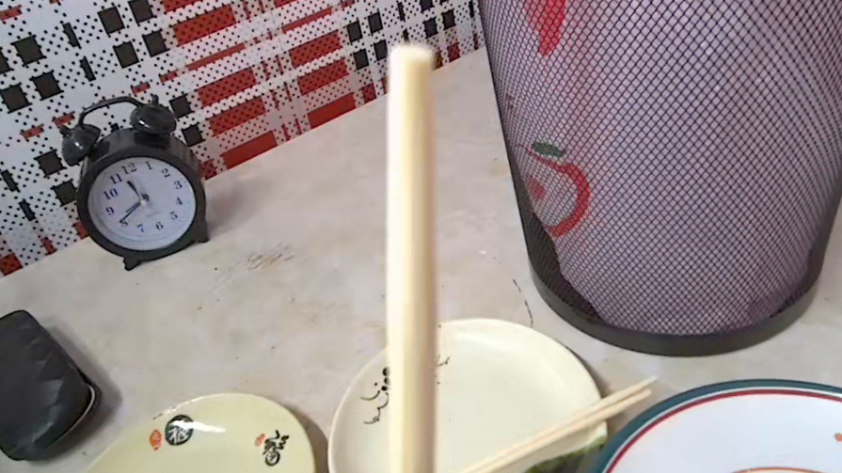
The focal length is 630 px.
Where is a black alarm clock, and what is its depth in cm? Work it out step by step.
Pixel: (139, 200)
Opposite edges: (76, 200), (192, 156)
Size in the image = sqrt((192 - 76)**2 + (200 - 156)**2) = 124 px
Physical size ~ 10.0 cm
Distance = focal length * physical size / size in the image = 630 * 10.0 / 124 = 50.8 cm
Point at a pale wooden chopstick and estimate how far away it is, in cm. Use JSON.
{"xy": [622, 401], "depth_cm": 33.8}
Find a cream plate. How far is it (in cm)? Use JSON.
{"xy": [516, 385], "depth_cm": 38.1}
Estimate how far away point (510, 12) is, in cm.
32.5
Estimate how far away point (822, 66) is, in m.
0.289
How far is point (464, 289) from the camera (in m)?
0.466
